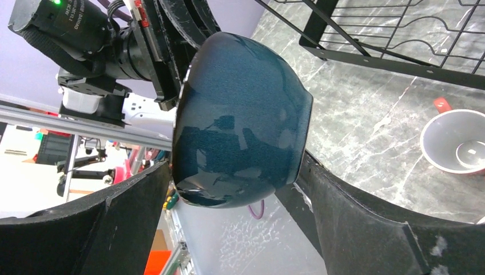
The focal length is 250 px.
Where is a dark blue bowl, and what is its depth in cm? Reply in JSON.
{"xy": [245, 110], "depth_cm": 12.7}
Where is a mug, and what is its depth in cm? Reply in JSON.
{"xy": [452, 141], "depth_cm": 30.7}
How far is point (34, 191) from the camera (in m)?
2.85
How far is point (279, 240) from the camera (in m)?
0.52
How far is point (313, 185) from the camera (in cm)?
13.2
